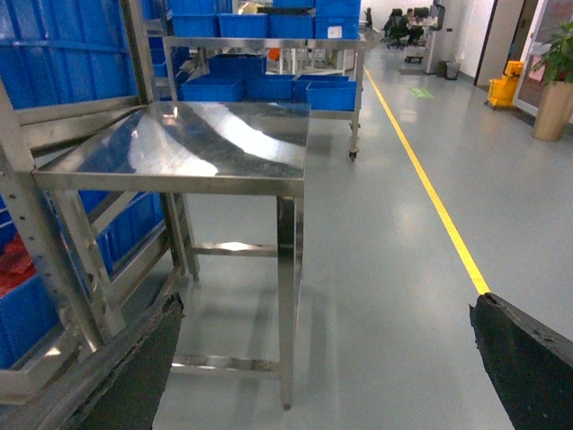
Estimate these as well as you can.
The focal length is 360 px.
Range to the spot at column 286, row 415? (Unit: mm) About 1088 millimeters from the camera.
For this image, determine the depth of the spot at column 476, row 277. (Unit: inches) It's 65.6 inches away.
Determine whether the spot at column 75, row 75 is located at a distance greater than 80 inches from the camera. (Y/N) N
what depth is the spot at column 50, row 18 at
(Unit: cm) Looks like 90.9 centimeters.
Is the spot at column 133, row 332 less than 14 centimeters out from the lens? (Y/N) Y
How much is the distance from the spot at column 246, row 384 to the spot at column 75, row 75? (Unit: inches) Around 41.7 inches, point to point.
